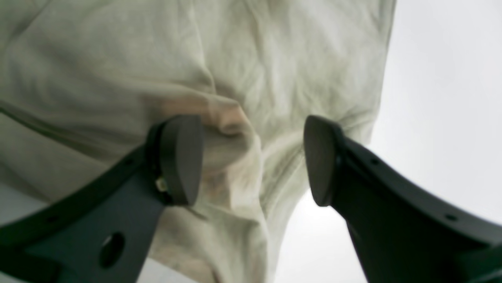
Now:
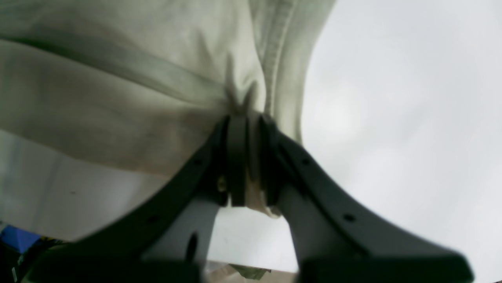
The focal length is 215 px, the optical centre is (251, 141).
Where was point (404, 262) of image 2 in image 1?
on the gripper
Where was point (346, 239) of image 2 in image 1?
on the gripper
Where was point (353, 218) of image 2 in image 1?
on the gripper
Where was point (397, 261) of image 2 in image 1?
on the gripper
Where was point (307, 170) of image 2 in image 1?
on the gripper
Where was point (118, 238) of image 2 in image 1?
on the gripper
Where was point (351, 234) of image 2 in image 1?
on the gripper
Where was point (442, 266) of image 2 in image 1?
on the gripper
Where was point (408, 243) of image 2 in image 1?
on the gripper
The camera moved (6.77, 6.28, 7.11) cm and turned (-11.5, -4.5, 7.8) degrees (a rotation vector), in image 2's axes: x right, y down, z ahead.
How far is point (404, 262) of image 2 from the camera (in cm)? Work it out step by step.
Same point in image 1: it moves with the camera, so can't triangulate
Depth ≈ 4.0 cm
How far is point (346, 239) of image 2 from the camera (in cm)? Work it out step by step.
Same point in image 1: it moves with the camera, so can't triangulate
Depth ≈ 5.2 cm
